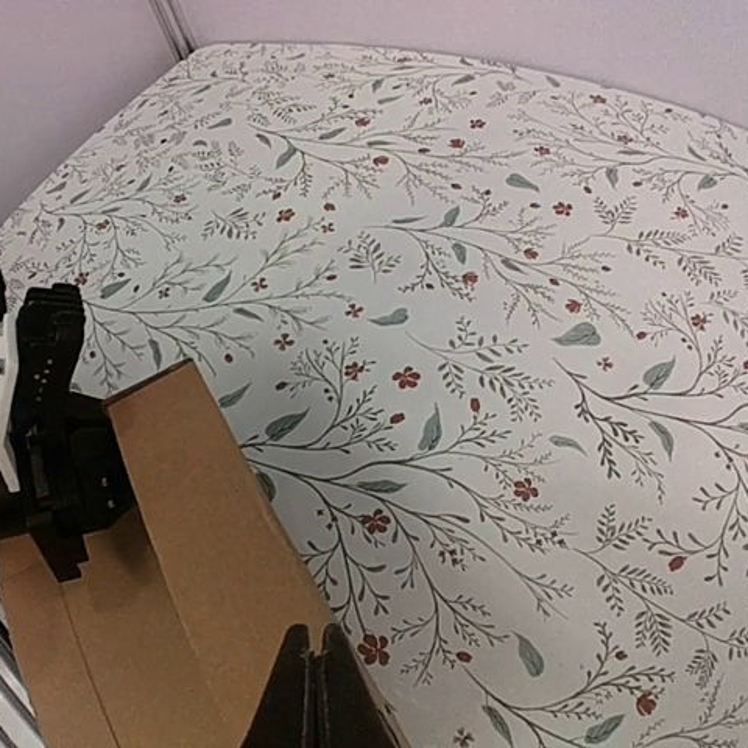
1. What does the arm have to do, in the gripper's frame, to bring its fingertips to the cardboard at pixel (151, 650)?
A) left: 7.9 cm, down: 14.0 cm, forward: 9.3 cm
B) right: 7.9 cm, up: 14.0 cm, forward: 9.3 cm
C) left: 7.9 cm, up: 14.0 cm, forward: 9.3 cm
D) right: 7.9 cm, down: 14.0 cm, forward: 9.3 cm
A)
